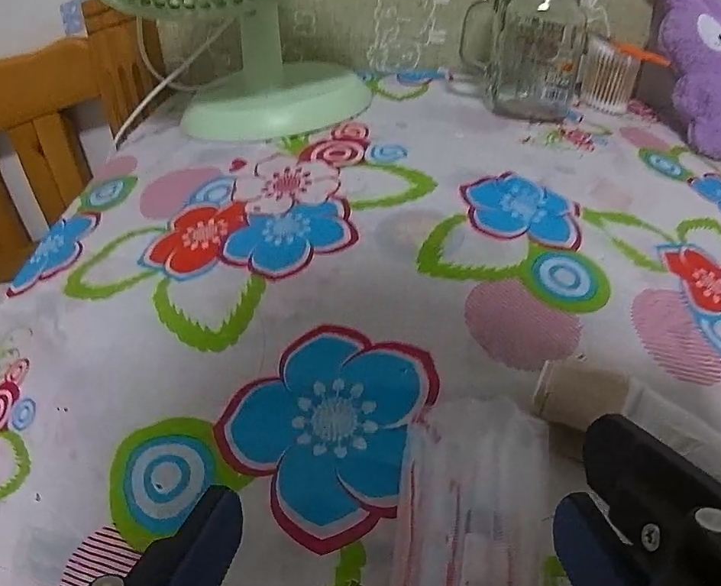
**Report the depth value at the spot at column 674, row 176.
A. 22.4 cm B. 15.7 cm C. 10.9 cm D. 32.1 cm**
D

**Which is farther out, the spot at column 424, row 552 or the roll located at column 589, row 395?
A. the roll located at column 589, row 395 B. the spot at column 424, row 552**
A

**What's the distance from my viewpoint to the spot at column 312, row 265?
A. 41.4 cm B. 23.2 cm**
B

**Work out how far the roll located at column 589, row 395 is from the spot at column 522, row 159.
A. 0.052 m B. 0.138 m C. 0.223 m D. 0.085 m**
C

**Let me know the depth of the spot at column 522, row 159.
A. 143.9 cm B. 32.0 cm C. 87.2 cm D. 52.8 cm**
B

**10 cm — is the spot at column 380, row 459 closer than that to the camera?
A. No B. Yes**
A

